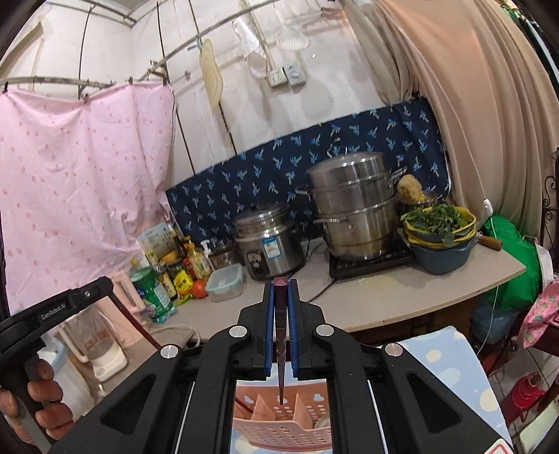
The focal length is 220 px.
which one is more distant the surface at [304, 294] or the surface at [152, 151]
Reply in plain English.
I'd go with the surface at [152, 151].
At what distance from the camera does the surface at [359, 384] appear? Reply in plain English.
Approximately 4.7 centimetres.
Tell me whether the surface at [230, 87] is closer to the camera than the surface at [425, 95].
no
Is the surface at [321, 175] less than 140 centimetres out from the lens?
yes
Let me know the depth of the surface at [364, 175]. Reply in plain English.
Approximately 57.6 centimetres.
